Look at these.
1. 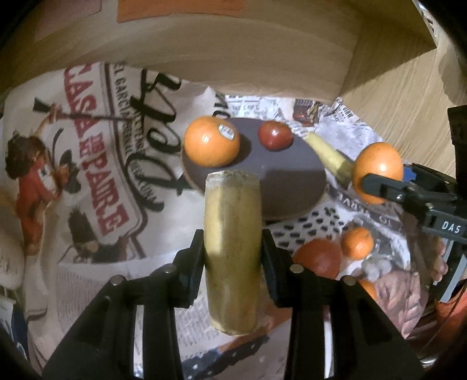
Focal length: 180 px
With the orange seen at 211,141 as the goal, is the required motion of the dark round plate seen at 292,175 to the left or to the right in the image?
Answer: Left
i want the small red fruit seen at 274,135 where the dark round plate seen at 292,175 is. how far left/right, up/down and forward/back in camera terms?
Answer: 23 mm right, then 58 mm down, then 4 mm back
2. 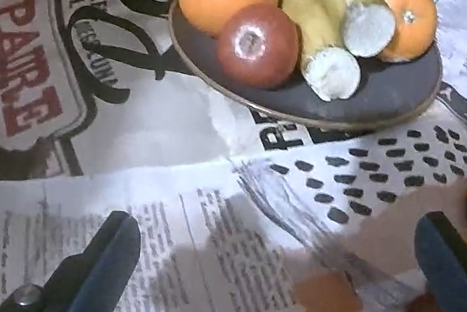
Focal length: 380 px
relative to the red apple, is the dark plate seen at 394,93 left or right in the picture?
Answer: Right
